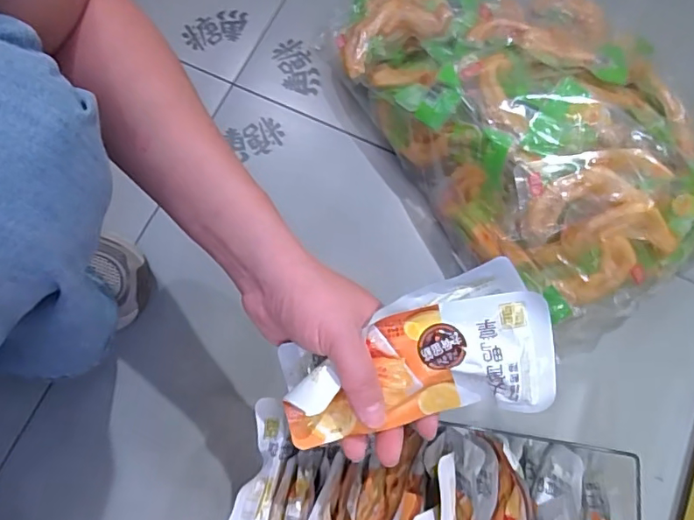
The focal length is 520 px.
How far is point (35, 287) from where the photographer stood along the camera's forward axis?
207mm

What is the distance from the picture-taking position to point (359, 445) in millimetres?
328

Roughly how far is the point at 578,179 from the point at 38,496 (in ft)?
1.965

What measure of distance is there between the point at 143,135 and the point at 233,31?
39.8cm

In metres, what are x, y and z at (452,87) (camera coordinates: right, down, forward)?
(0.106, -0.172, 0.507)

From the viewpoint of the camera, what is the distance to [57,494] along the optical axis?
523 mm

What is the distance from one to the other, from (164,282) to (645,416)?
52.9 centimetres

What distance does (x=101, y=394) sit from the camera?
1.750 feet

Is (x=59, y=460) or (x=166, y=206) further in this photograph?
(x=59, y=460)

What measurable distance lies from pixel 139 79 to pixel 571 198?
14.94 inches

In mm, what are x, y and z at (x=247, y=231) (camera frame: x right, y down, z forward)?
(-60, -18, 317)

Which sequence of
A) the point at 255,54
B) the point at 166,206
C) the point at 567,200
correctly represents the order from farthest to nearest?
1. the point at 255,54
2. the point at 567,200
3. the point at 166,206

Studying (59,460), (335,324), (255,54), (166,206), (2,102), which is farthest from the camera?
(255,54)

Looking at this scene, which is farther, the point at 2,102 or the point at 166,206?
the point at 166,206

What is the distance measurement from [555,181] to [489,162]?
6.4 centimetres

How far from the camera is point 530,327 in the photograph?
0.988 ft

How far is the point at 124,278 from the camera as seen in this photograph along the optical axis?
52.3cm

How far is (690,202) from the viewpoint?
479 mm

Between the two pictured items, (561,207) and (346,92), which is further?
(346,92)

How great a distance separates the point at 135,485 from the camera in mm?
518

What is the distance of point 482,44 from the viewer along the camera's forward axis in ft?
1.745

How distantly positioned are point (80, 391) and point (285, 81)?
16.19 inches

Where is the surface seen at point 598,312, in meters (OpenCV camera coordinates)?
(0.259, 0.054, 0.527)
